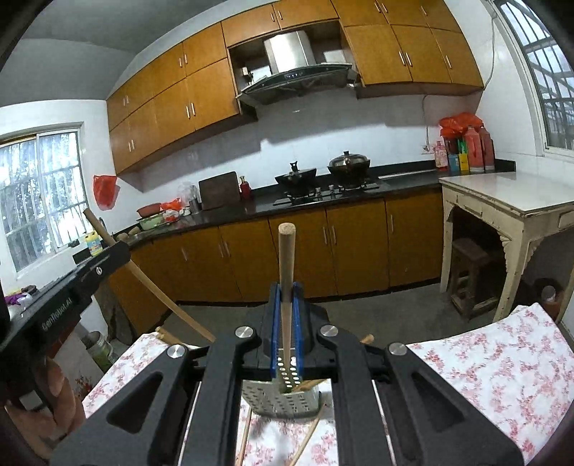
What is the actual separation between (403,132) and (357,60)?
73.7cm

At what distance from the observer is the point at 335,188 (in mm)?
1515

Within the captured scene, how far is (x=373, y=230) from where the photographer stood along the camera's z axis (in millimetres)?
1325

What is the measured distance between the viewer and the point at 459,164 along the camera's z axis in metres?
1.337

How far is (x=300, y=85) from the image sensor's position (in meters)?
1.366

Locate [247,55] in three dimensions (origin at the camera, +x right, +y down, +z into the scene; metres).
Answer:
(-0.337, -1.536, 1.436)

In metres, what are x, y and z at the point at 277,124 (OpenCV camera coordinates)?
(-0.082, -0.937, 1.754)

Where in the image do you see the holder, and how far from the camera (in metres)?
(283, 398), 0.264 metres

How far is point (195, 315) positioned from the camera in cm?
175.0

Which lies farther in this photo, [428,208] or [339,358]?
[428,208]

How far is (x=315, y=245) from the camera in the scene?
4.709 ft

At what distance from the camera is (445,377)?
269 millimetres

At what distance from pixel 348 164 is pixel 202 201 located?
140.7cm

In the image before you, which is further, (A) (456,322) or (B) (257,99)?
(B) (257,99)

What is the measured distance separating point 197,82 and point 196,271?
5.183 feet

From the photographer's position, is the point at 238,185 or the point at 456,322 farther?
the point at 238,185

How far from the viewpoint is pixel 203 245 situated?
161.1cm

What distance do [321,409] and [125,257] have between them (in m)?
0.387
